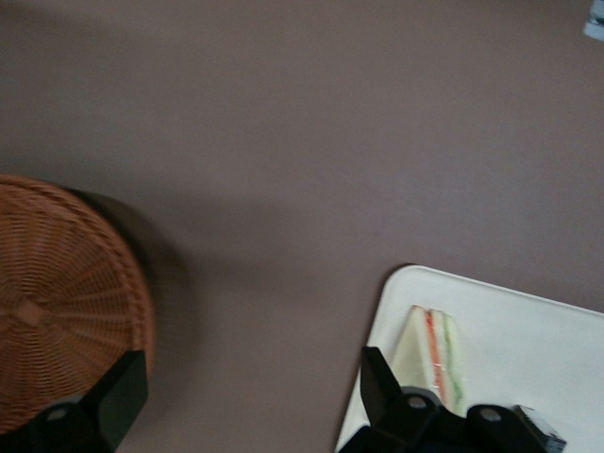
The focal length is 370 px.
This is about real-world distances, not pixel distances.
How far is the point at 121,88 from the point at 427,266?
379mm

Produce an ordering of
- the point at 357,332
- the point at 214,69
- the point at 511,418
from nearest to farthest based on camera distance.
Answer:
the point at 511,418
the point at 214,69
the point at 357,332

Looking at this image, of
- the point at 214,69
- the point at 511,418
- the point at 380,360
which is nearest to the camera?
the point at 511,418

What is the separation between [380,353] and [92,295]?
0.362m

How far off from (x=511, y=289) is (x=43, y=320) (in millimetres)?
513

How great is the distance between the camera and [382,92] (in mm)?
381

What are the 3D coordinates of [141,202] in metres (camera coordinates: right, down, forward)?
(-0.177, -0.031, 0.394)

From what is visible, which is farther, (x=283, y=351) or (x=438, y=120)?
(x=283, y=351)

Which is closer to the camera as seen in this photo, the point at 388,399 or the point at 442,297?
the point at 388,399

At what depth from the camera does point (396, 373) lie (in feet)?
1.342

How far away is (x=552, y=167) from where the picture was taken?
38.7 centimetres

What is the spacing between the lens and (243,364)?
41.3cm

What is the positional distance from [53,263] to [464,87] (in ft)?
1.549

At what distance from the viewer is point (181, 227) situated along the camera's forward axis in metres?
0.397

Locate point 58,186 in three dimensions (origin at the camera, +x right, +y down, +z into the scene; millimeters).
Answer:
(-265, -49, 393)

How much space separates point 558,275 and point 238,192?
360 mm

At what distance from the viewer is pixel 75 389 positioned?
403mm

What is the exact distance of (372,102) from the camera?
38.2 cm

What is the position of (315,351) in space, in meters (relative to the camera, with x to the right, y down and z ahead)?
(0.012, 0.135, 0.411)

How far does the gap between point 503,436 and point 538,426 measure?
15.12 inches

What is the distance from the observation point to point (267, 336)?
409 millimetres

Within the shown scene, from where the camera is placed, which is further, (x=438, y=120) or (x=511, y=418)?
(x=438, y=120)

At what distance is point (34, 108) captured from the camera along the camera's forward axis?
38.5 centimetres
